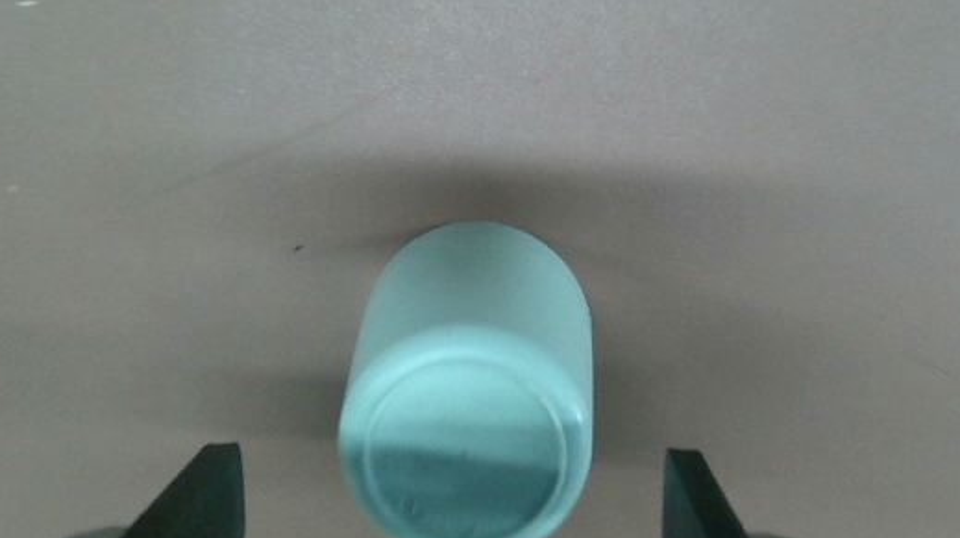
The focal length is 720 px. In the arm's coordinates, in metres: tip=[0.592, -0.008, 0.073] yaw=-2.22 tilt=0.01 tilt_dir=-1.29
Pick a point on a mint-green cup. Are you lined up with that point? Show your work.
Mint-green cup: at (468, 405)
Going straight down, the gripper lands at: (460, 466)
Offset right in the image: about 0.002 m
Offset up in the image: about 0.019 m
Image right, in the arm's axes = (cos(yaw), sin(yaw)) = (cos(-2.22), sin(-2.22)) = (-0.605, -0.797)
Image up, in the arm's axes = (-sin(yaw), cos(yaw)) = (0.797, -0.605)
Move = offset right * image right + offset up * image up = 0.002 * (-0.605, -0.797) + 0.019 * (0.797, -0.605) = (0.014, -0.013) m
Target = tip + move = (0.592, -0.008) + (0.014, -0.013) = (0.606, -0.021) m
Distance to move = sqrt(0.014^2 + (-0.013)^2) = 0.019 m
Lined up (within 0.02 m)? 0.019 < 0.02, so yes
